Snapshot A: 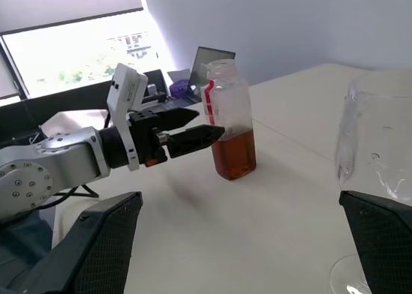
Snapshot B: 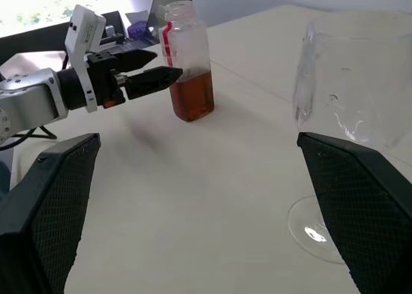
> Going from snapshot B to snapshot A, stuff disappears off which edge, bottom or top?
Bottom
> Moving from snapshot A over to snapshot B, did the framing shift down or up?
Down
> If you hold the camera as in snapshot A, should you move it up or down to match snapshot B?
Down
